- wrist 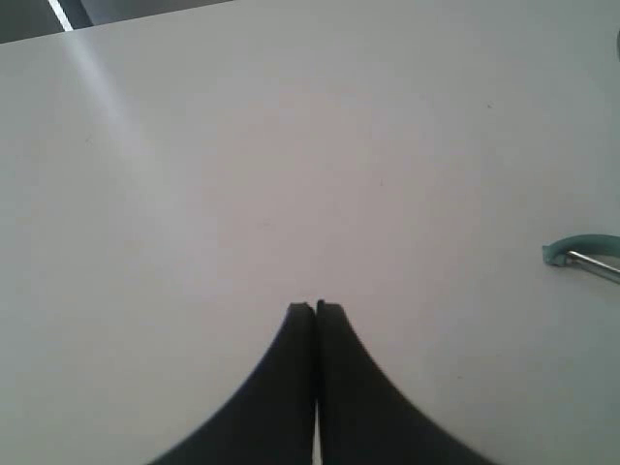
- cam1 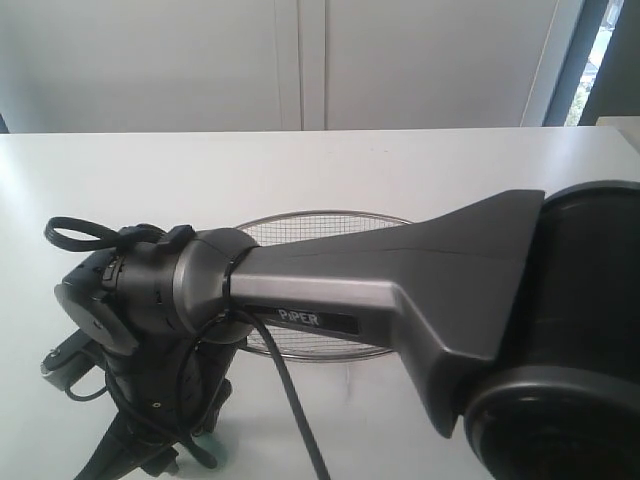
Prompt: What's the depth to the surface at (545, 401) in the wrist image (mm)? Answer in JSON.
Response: {"result_mm": 213}

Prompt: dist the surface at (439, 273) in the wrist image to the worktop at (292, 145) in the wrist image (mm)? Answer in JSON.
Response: {"result_mm": 174}

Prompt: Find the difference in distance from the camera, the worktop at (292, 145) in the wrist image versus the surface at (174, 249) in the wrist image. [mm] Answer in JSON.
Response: {"result_mm": 70}

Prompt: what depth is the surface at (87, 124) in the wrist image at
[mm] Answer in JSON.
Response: {"result_mm": 475}

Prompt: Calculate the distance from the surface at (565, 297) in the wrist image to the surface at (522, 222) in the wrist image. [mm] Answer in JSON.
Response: {"result_mm": 57}

